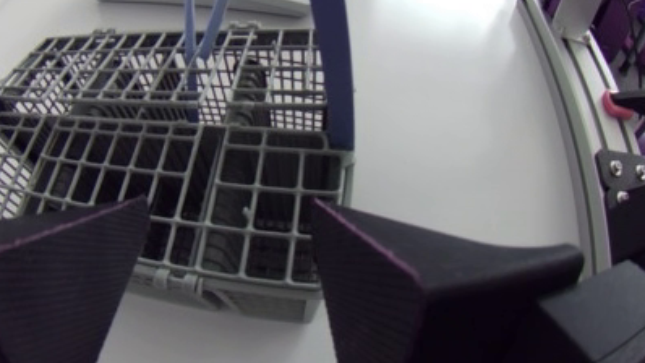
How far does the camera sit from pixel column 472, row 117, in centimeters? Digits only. 32.5
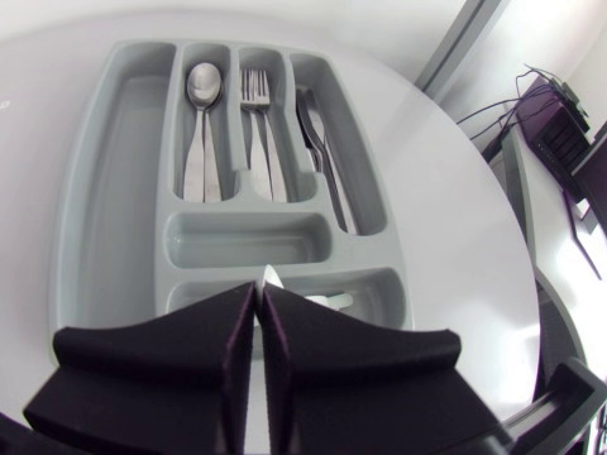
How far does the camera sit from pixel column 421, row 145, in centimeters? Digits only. 41.5
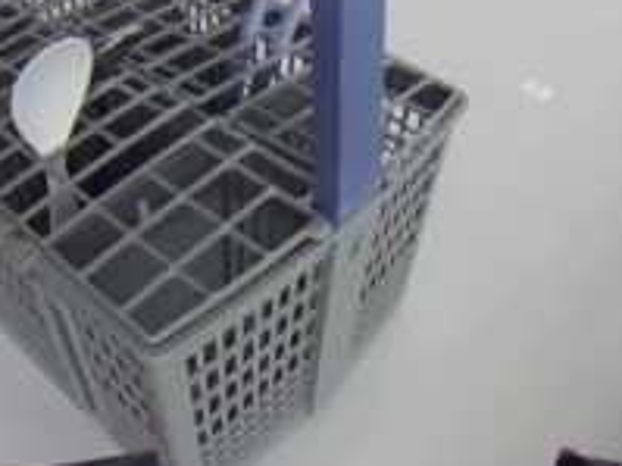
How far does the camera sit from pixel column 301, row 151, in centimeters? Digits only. 22.2
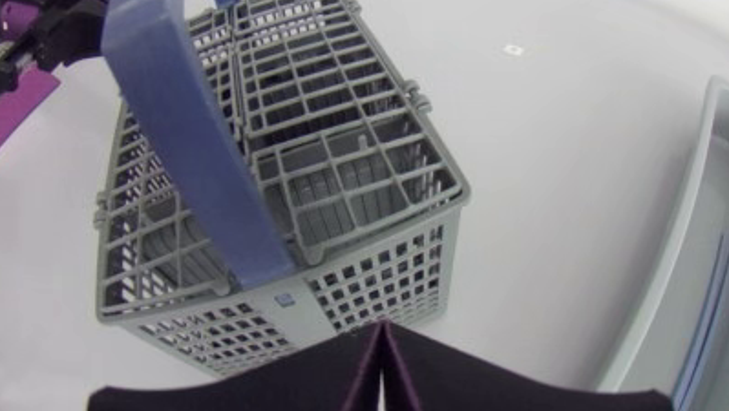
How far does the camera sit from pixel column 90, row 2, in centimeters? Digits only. 23.4
